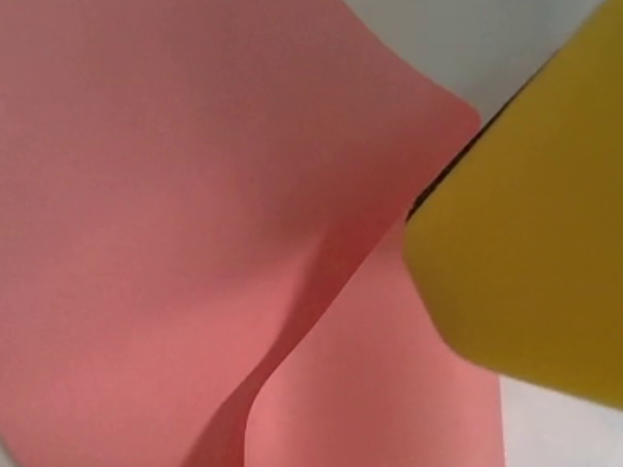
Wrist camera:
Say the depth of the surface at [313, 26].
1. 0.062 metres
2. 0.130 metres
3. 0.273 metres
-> 2
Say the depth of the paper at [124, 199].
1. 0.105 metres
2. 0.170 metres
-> 1
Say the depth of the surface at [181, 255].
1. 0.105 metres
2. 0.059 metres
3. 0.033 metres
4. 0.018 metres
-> 1
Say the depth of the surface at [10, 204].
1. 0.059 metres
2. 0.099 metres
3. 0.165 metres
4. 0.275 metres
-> 2
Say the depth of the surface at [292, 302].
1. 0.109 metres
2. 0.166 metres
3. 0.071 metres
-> 1
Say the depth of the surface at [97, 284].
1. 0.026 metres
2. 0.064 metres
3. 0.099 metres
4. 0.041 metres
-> 3
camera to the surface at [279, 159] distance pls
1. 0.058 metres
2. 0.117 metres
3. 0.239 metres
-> 2
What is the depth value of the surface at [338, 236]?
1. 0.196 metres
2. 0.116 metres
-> 2
